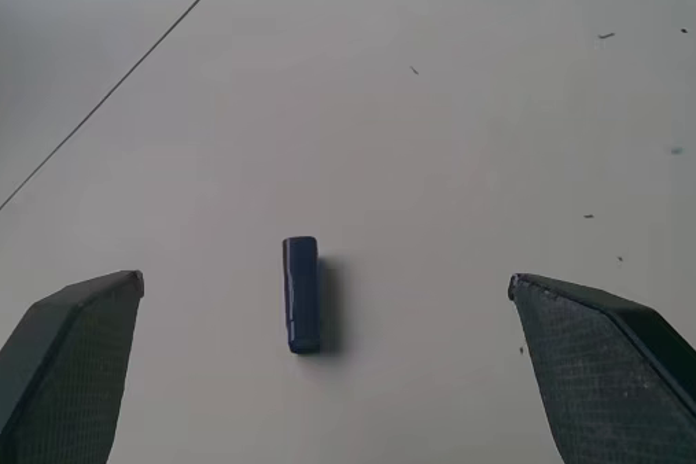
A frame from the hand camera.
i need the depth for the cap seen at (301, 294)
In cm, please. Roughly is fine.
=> 15 cm or so.
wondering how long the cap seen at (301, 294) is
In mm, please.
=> Looks like 34 mm.
